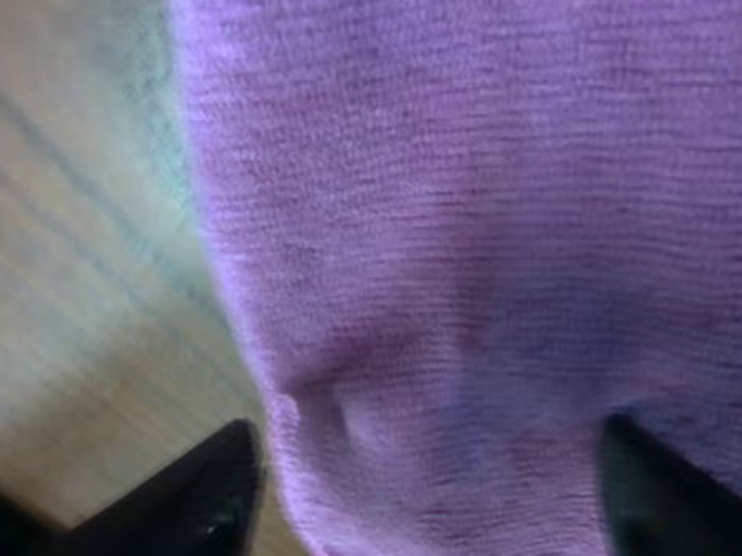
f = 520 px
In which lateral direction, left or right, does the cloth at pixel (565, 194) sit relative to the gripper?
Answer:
Easy: right.
